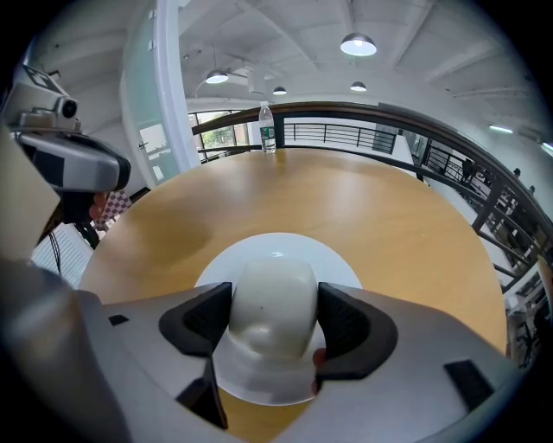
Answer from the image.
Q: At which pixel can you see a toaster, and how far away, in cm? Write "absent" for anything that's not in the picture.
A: absent
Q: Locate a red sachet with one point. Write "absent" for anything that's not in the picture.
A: absent
Q: Is a bottle in the frame?
A: Yes
Q: Does this frame include the white rounded cup?
A: Yes
